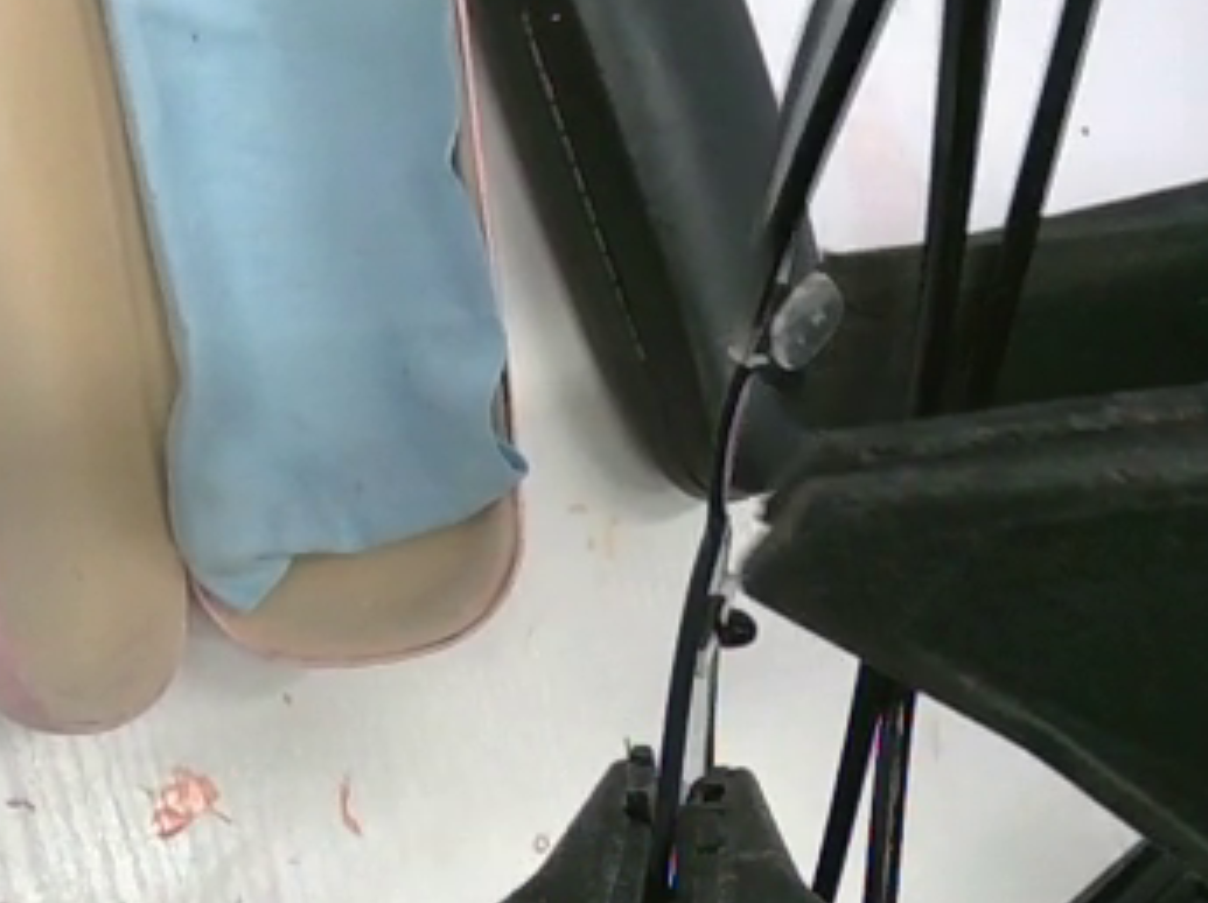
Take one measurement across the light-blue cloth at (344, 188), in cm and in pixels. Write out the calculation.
Real size ≈ 5.1 cm
Endpoints: (152, 218), (456, 172)
Size in pixels = sqrt((456 - 152)^2 + (218 - 172)^2) = 307 px
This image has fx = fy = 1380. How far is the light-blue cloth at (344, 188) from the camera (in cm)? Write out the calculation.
Depth = focal length * real size / size in pixels = 1380 * 5.1 / 307 = 22.9 cm
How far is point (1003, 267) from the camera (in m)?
0.117
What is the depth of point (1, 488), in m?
0.226
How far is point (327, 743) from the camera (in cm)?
27.2
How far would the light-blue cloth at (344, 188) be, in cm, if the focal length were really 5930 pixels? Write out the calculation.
Depth = focal length * real size / size in pixels = 5930 * 5.1 / 307 = 98.5 cm
